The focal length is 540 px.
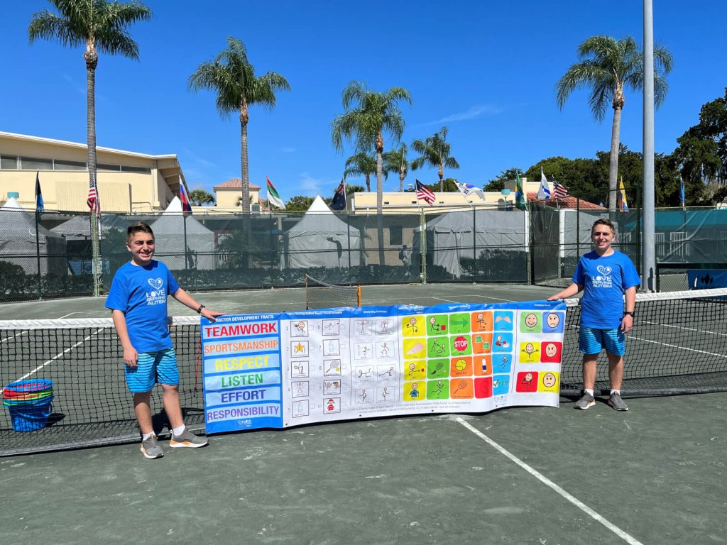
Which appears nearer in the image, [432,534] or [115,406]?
[432,534]

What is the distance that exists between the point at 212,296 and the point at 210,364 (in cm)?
1588

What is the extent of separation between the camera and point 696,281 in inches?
587

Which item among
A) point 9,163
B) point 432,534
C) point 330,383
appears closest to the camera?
point 432,534

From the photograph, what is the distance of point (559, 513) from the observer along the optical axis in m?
3.38

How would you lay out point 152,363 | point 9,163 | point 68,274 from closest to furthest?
point 152,363
point 68,274
point 9,163

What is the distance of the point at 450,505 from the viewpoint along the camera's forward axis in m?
3.50

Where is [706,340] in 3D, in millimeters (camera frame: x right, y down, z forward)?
(5884, 1165, 9359)

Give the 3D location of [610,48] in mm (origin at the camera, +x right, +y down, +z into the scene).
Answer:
(12708, -11504, 27984)

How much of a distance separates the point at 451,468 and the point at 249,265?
20.2 meters

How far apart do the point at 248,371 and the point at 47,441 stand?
187cm

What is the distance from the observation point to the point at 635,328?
1058 centimetres

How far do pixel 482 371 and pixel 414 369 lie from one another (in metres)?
0.70

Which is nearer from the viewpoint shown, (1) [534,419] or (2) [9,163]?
(1) [534,419]

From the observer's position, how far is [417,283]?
80.9 ft

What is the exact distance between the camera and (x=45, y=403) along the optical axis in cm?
524

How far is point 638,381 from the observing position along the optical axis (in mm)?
6531

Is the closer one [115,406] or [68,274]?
[115,406]

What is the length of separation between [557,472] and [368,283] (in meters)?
20.7

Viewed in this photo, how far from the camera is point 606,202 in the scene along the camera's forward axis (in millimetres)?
43688

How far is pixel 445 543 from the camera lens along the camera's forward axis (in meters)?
3.07

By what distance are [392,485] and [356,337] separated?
67.2 inches

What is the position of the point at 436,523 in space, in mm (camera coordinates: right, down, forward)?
(440, 1516, 3291)
